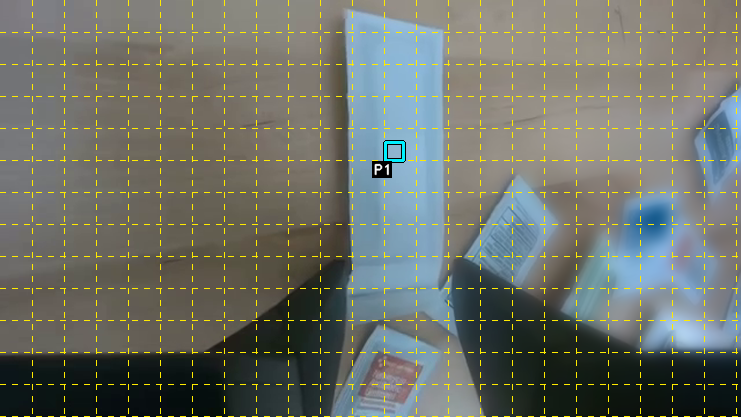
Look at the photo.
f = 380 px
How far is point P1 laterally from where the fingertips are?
left by 0.3 cm
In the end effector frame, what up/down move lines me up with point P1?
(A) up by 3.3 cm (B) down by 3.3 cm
(A) up by 3.3 cm
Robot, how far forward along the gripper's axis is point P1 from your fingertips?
1.2 cm
